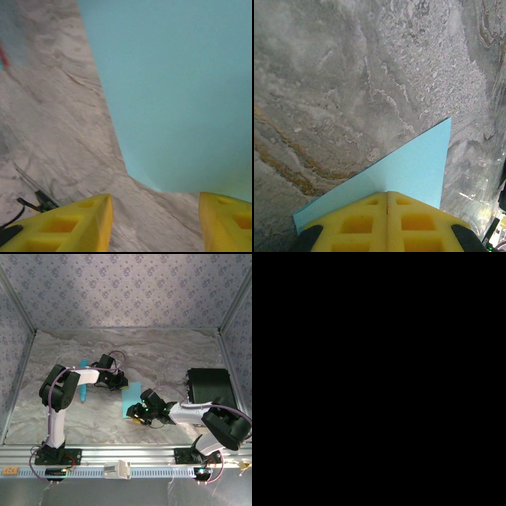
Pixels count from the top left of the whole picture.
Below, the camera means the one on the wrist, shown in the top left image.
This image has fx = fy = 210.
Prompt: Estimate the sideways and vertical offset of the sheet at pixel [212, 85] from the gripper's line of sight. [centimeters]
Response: 1.9 to the right; 5.3 up

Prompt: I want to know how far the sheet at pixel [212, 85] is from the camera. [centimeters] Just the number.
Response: 7.0

